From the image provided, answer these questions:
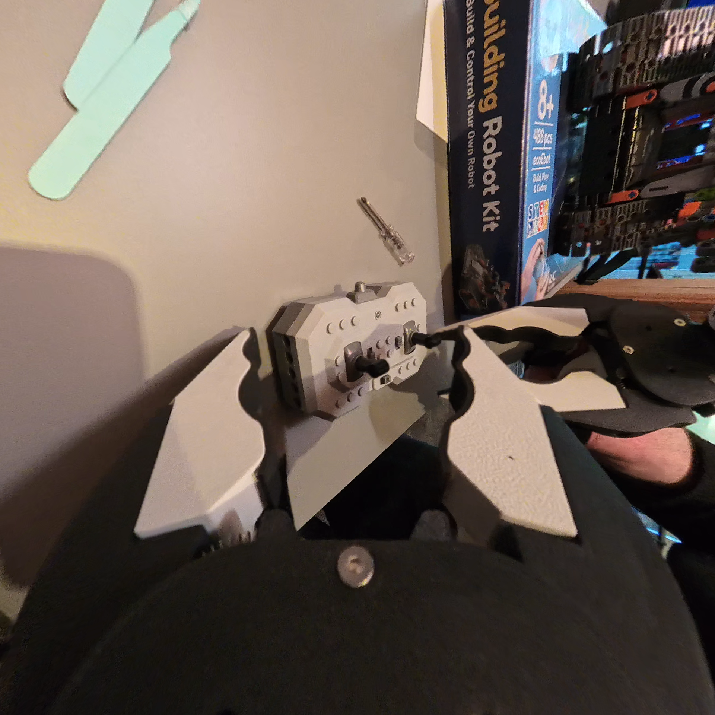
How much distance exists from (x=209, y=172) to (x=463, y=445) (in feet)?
0.47

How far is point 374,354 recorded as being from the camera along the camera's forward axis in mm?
165

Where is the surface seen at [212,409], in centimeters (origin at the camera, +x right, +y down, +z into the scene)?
(-4.1, 1.5, 8.5)

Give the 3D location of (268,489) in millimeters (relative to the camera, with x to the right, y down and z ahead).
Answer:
(-22, 33, 74)

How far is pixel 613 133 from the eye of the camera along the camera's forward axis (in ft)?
0.79

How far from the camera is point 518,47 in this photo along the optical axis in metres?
0.18

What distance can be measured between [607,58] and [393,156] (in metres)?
0.18

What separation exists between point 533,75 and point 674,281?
3.252ft

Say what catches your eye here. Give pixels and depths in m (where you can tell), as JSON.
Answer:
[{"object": "grey two-lever remote controller", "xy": [348, 340], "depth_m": 0.152}, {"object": "beige table", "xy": [232, 193], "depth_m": 0.133}, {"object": "clear handle", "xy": [387, 232]}, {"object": "blue toy kit box", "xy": [503, 155], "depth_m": 0.212}]

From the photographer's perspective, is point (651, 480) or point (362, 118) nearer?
point (362, 118)

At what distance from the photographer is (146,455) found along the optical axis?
0.237 feet

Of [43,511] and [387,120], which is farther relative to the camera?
[387,120]

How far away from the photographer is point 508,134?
20.6 cm

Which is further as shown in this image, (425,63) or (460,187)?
(460,187)

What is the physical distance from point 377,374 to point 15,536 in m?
0.15

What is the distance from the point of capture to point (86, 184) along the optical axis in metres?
0.10

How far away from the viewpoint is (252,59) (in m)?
0.13

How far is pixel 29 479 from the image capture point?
0.10 metres
